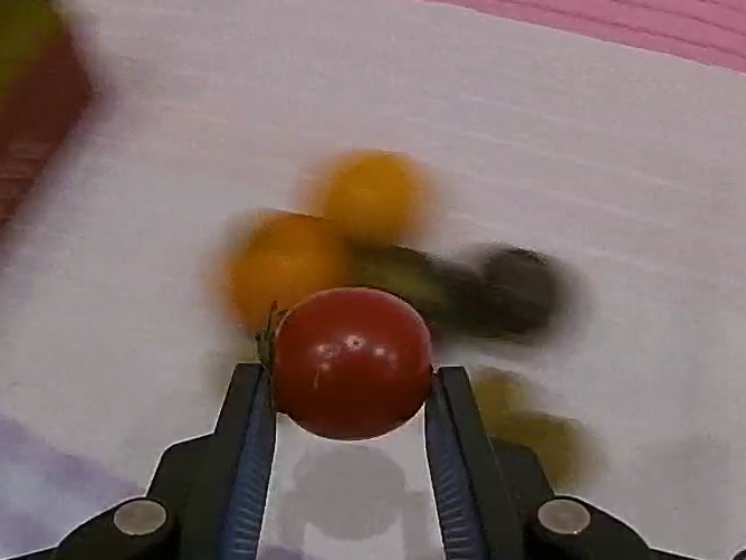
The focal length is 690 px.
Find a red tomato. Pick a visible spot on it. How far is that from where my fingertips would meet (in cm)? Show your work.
Where the fingertips would meet: at (355, 401), depth ≈ 12.9 cm
Red tomato: at (348, 357), depth ≈ 11.0 cm
Forward = object depth − fingertip depth = 11.0 − 12.9 = -1.9 cm
Right of the fingertips ≈ -0.1 cm
Down from the fingertips ≈ -1.3 cm
Total distance = √(forward² + right² + down²) = √((-1.9)² + (-0.1)² + (-1.3)²) = 2.3 cm
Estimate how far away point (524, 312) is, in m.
0.200
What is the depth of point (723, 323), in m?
0.217
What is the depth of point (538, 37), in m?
0.308
